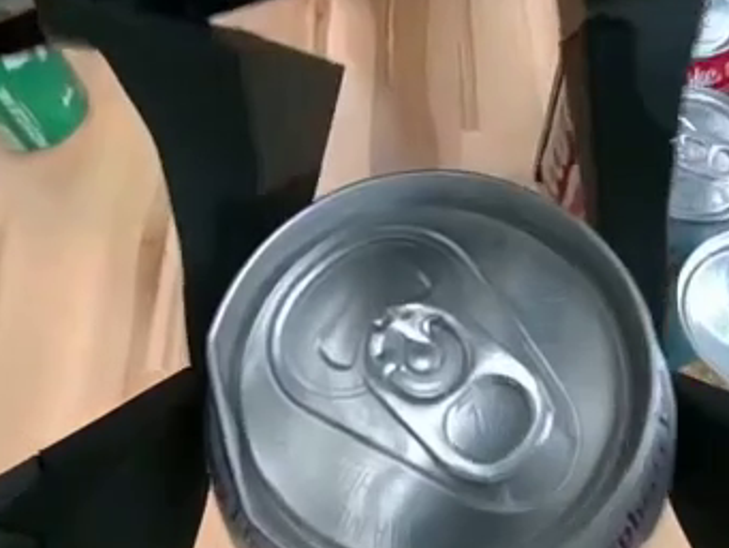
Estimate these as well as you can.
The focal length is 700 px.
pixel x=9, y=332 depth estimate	40 centimeters.
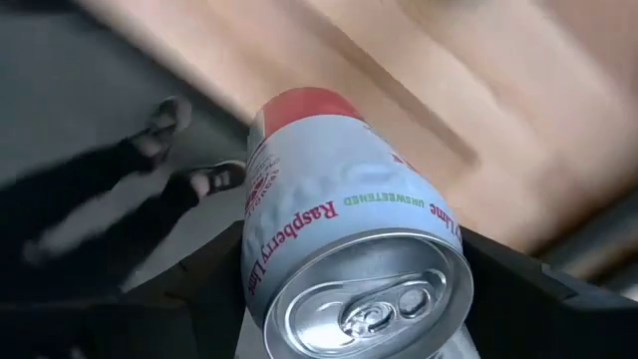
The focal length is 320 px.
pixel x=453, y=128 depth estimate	24 centimeters.
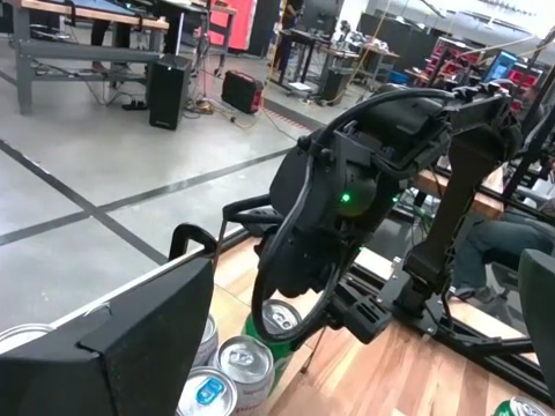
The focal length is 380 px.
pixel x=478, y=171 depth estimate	51 centimeters.
